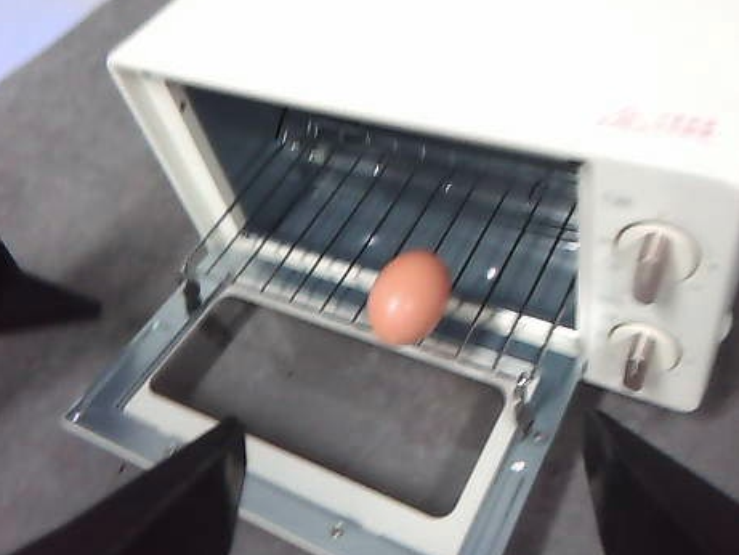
Pushing the oven at (x=529, y=26) in a straight line until it touches the egg at (x=409, y=295): which way does the oven at (x=529, y=26) travel in the camera's view, left or right?
a: right
b: left
b

If the oven at (x=529, y=26) were knocked directly away from the egg at (x=409, y=295), would it slide toward the right or left edge of the picture?
a: right
b: left
a

